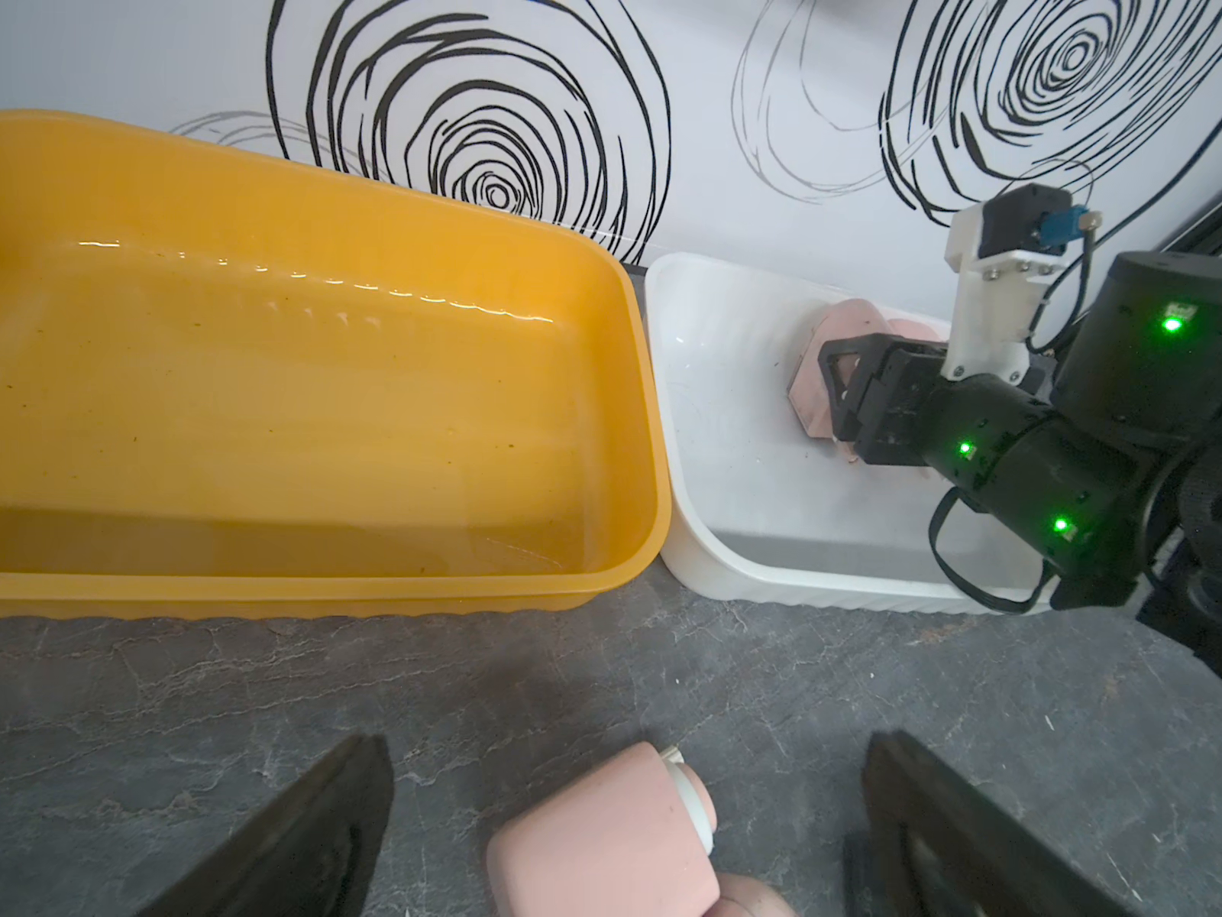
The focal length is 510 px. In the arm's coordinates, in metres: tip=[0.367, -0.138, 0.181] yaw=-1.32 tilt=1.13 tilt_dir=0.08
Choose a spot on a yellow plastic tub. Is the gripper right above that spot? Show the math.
Yellow plastic tub: pixel (251, 593)
Where the gripper would land: (525, 804)
Offset right in the picture ≈ -0.105 m
Offset up in the picture ≈ 0.059 m
Picture right, in the arm's axes = (cos(yaw), sin(yaw)) = (cos(-1.32), sin(-1.32)) = (0.248, -0.969)
Picture up, in the arm's axes = (-sin(yaw), cos(yaw)) = (0.969, 0.248)
Move = offset right × picture right + offset up × picture up = -0.105 × (0.248, -0.969) + 0.059 × (0.969, 0.248) = (0.031, 0.116) m
Goal = tip + move = (0.367, -0.138) + (0.031, 0.116) = (0.398, -0.022) m
Length of the move = √(0.031² + 0.116²) = 0.120 m
Lined up (within 0.02 m)? 0.120 ≥ 0.02, so no
